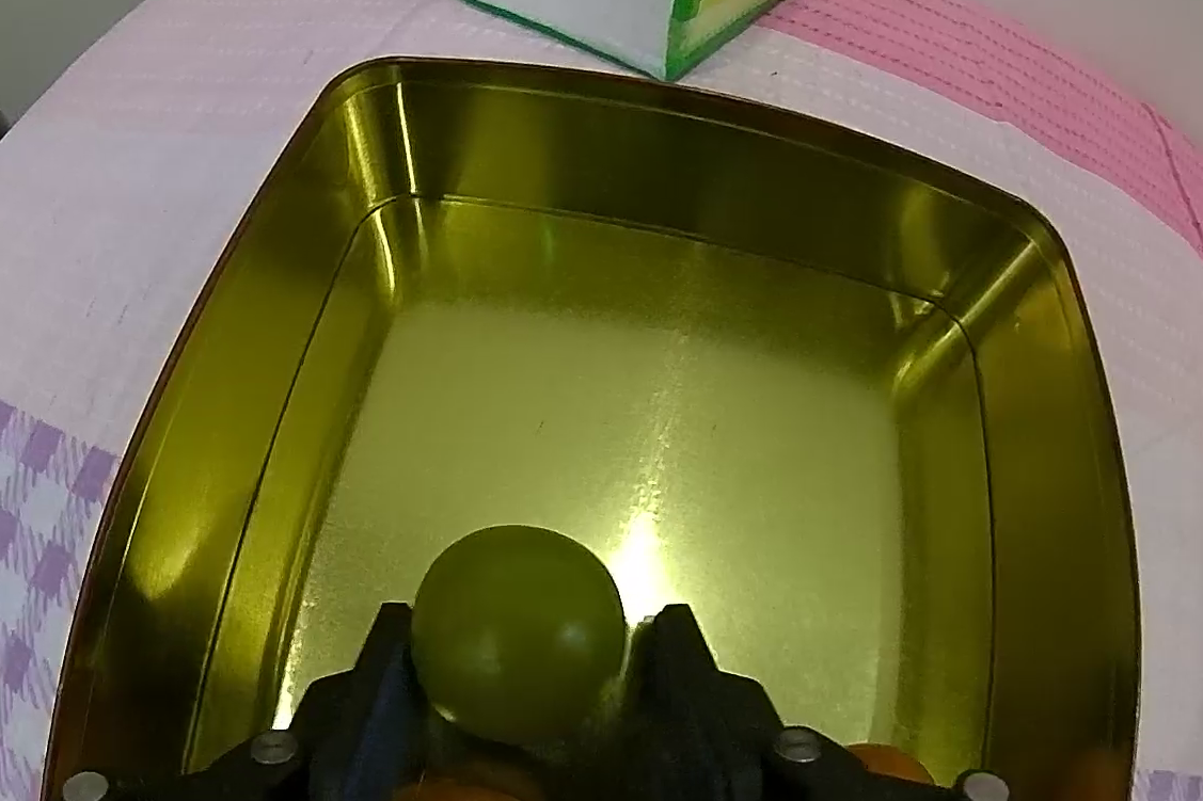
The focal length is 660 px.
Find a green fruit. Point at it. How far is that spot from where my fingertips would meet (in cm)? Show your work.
Where the fingertips would meet: at (536, 624), depth ≈ 13.1 cm
Green fruit: at (520, 615), depth ≈ 9.6 cm
Ahead = object depth - fingertip depth = 9.6 - 13.1 = -3.5 cm
Right of the fingertips ≈ -0.2 cm
Down from the fingertips ≈ -1.0 cm
Distance = √(ahead² + right² + down²) = √((-3.5)² + (-0.2)² + (-1.0)²) = 3.6 cm
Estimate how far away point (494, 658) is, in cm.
9.5
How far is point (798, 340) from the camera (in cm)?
15.4
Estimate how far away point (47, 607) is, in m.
0.125
